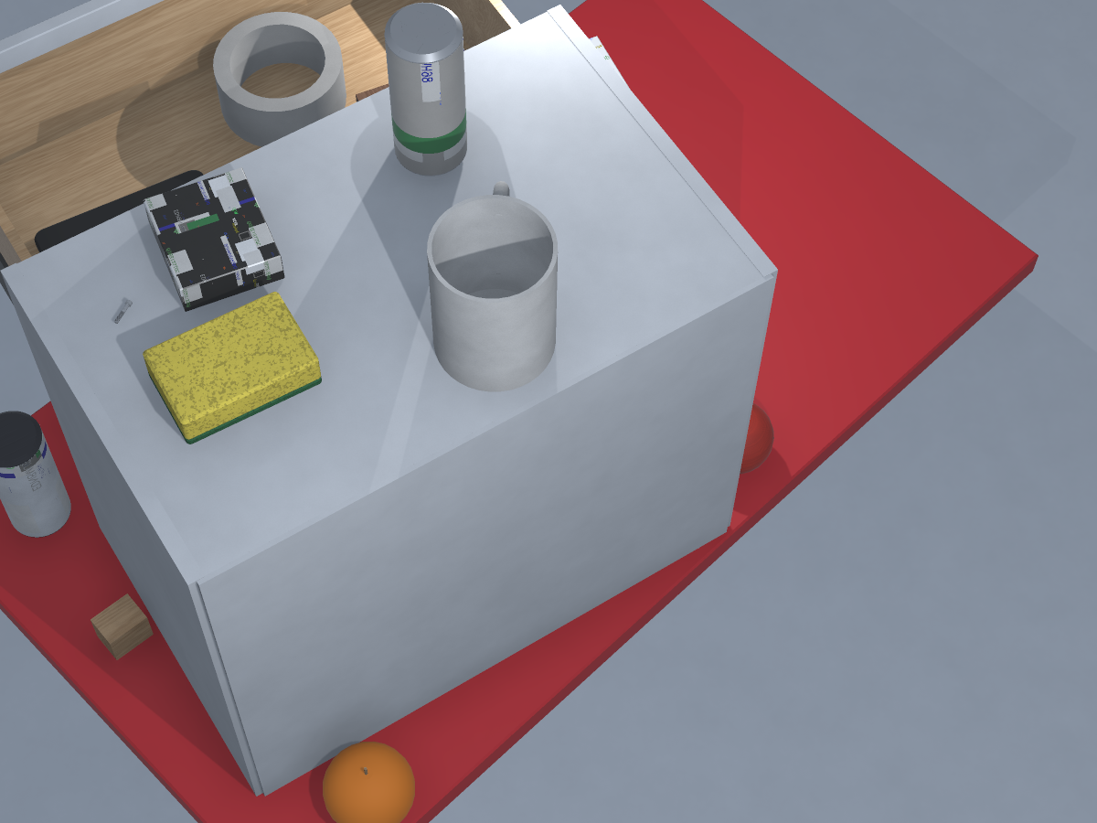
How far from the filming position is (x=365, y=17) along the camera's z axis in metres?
1.74

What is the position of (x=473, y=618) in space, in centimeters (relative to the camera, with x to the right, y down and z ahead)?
(-5.9, 16.3, 163.6)

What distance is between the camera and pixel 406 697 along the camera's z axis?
1684 millimetres

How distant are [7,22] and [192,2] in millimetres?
1534

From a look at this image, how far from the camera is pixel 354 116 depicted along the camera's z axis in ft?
5.02

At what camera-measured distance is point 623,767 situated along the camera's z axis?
248.7 centimetres

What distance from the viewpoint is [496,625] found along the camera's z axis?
1.67 metres

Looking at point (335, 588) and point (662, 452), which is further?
point (662, 452)

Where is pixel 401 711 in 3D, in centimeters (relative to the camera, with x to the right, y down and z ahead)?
(-12.0, 24.7, 170.3)

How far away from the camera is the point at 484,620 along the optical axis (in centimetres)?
165.1

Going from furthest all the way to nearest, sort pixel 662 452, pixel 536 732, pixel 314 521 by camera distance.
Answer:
pixel 536 732 → pixel 662 452 → pixel 314 521

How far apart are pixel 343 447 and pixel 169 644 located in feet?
1.37

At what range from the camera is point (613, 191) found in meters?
1.50

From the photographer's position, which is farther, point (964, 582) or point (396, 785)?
point (964, 582)

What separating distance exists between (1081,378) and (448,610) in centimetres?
142.9

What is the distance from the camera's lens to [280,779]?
1669 millimetres

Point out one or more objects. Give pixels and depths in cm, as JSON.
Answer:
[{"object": "can", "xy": [30, 477], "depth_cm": 170.5}]

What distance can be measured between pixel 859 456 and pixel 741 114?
78.7 cm
